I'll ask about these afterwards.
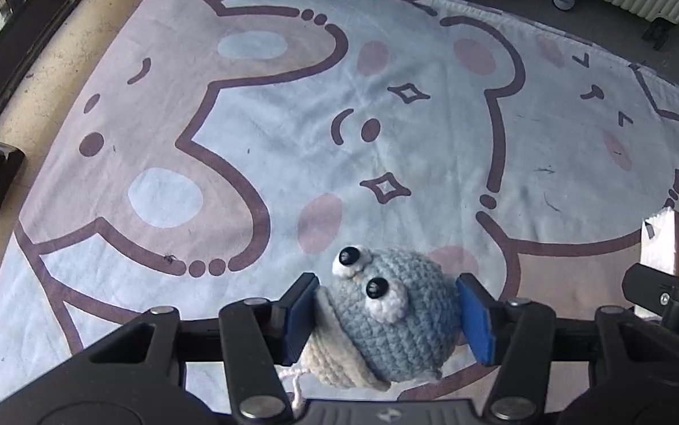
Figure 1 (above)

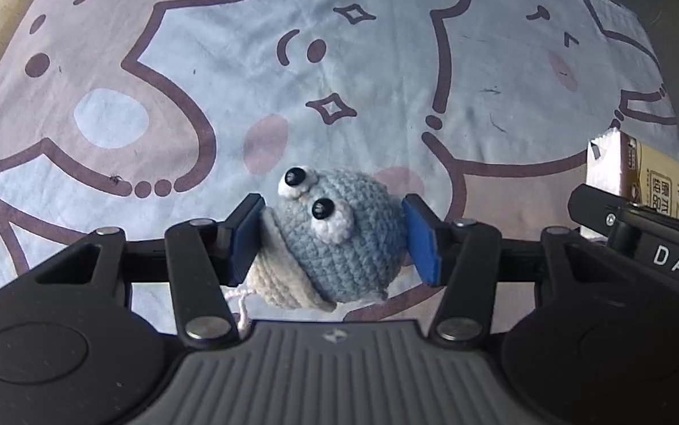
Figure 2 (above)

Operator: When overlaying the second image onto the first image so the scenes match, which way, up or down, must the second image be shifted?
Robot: down
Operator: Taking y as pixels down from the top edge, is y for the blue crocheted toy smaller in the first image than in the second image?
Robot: no
